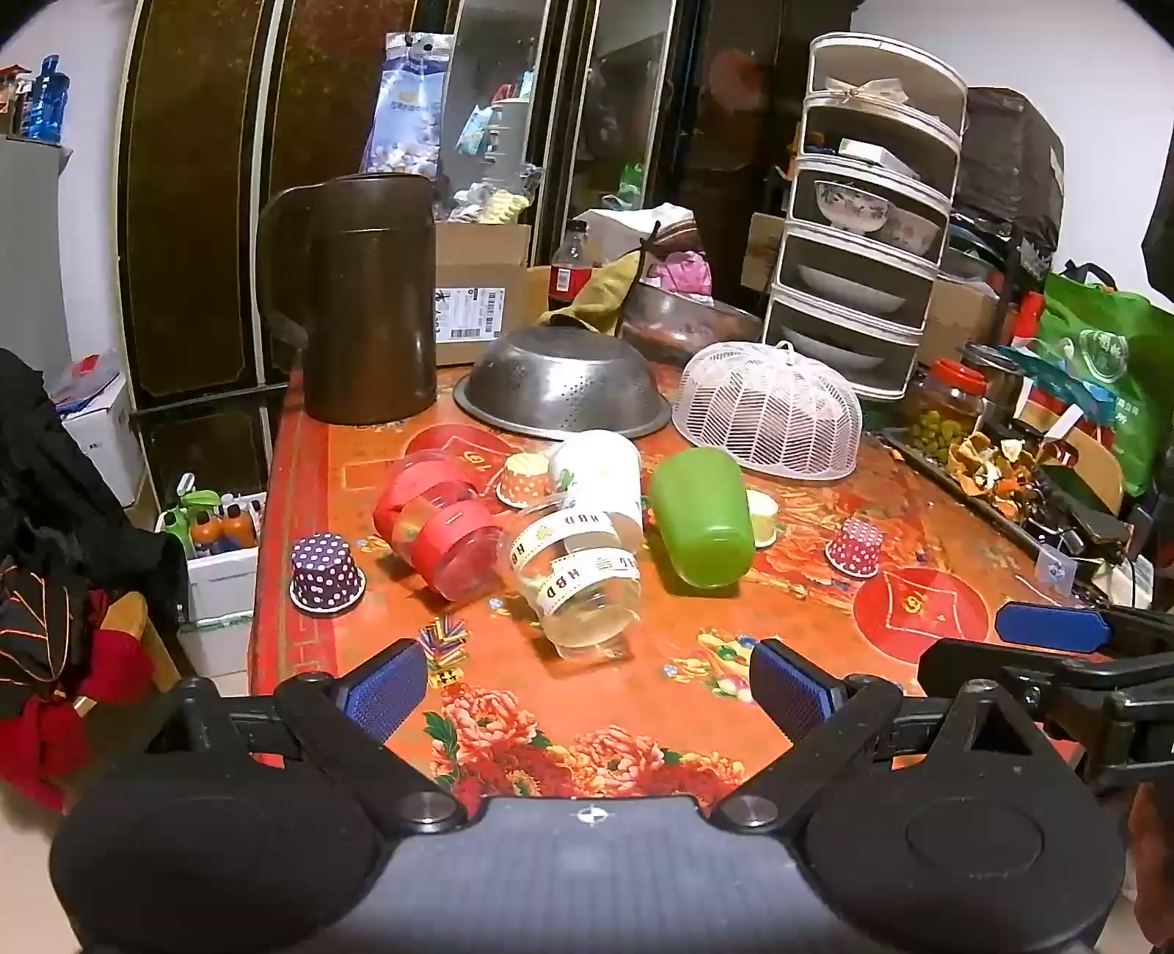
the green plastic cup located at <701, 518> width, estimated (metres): 0.064
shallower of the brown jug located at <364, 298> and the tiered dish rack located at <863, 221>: brown jug
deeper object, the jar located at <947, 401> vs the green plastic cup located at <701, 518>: jar
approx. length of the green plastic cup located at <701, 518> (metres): 0.102
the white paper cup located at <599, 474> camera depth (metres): 0.365
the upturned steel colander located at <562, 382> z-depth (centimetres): 55.7
